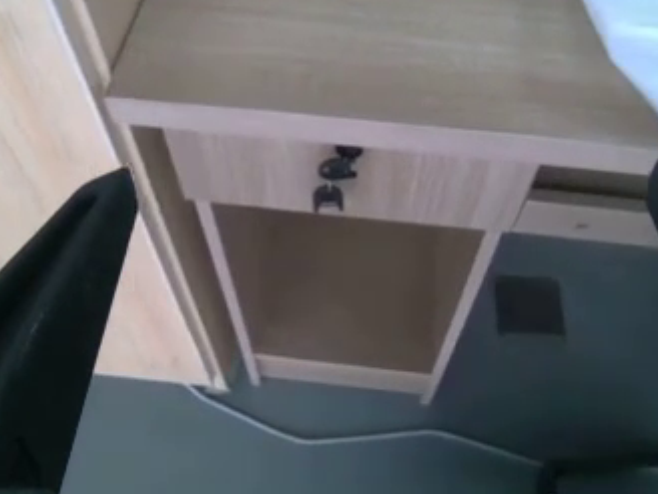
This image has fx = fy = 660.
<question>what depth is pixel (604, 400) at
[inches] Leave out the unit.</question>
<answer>43.1</answer>
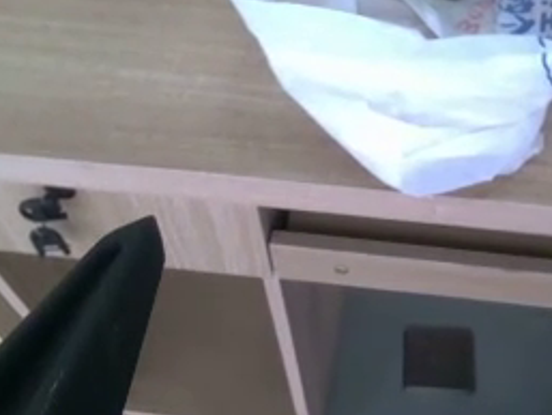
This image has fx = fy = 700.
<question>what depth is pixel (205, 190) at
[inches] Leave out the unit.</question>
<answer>18.6</answer>
